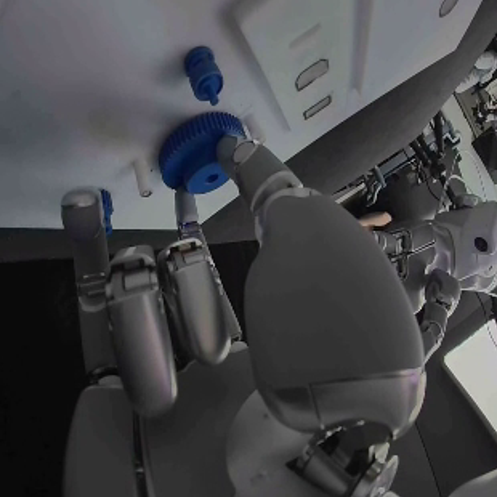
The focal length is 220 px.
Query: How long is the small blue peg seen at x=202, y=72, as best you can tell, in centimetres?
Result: 2.4 centimetres
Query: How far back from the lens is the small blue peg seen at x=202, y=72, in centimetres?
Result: 7.9 centimetres
